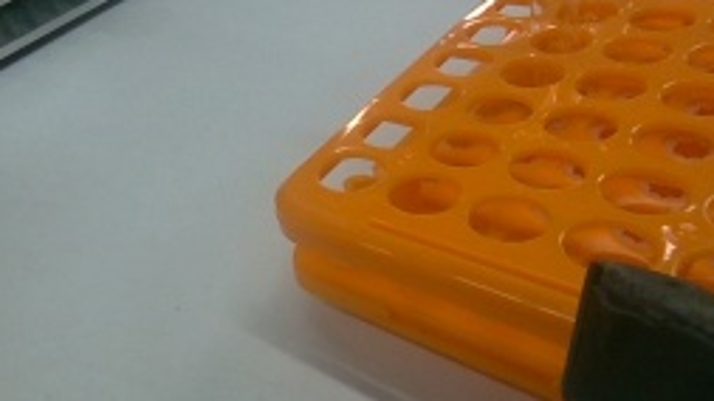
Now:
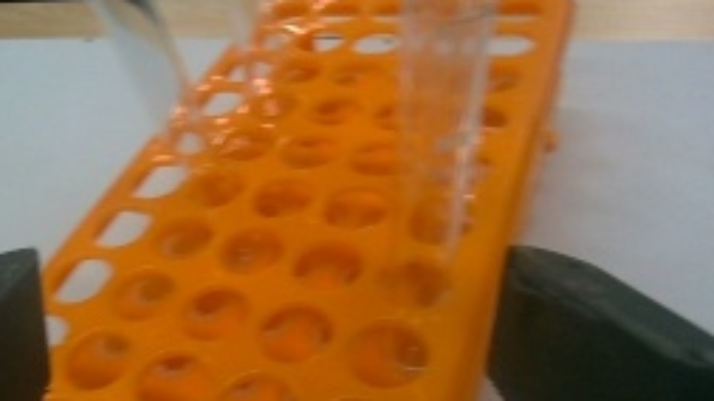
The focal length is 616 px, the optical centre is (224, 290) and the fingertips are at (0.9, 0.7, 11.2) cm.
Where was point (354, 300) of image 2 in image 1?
out of view
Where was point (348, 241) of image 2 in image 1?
out of view
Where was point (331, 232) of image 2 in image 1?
[700, 75]
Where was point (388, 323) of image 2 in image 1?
out of view
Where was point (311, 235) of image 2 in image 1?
[678, 76]
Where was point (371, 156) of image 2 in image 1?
out of view
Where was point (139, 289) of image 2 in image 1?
[490, 107]
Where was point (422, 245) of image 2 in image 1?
out of view
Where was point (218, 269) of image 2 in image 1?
[577, 96]
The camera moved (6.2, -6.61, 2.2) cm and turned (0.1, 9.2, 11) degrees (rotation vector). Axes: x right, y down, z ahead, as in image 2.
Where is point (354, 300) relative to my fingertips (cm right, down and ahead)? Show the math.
Same point in image 1: out of view, so can't triangulate
Depth by eye ≈ 15.1 cm
Right of the camera = (x - centre x) * depth / focal length = (354 - 224) * 15.1 / 616 = 3.2 cm
Down from the camera = (y - centre y) * depth / focal length = (300 - 290) * 15.1 / 616 = 0.2 cm
From the fingertips = (right, down, depth) - fingertips = (3.2, 0.2, 15.1) - (0.9, 0.7, 11.2) = (2.3, -0.5, 3.9) cm
Would the fingertips close on that exact spot? no
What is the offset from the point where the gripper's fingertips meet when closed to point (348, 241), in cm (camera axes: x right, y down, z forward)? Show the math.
Same point in image 1: out of view, so can't triangulate
Depth by eye ≈ 16.4 cm
Right of the camera = (x - centre x) * depth / focal length = (348 - 224) * 16.4 / 616 = 3.3 cm
Down from the camera = (y - centre y) * depth / focal length = (241 - 290) * 16.4 / 616 = -1.3 cm
From the fingertips = (right, down, depth) - fingertips = (3.3, -1.3, 16.4) - (0.9, 0.7, 11.2) = (2.4, -2.0, 5.2) cm
Would the fingertips close on that exact spot? no
